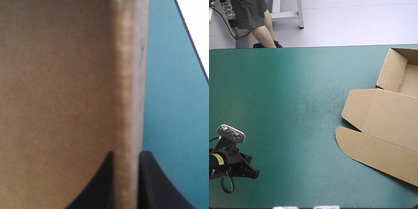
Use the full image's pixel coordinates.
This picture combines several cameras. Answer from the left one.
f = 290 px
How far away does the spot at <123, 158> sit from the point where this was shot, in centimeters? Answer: About 7.9 cm.
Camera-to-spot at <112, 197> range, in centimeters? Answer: About 8.4 cm.
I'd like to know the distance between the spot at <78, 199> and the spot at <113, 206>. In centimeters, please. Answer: About 1.0 cm.
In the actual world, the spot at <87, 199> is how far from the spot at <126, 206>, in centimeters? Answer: About 1.1 cm.
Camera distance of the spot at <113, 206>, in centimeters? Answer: About 8.0 cm.
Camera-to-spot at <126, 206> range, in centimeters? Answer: About 8.3 cm.
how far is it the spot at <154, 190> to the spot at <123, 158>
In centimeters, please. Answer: About 1.7 cm.
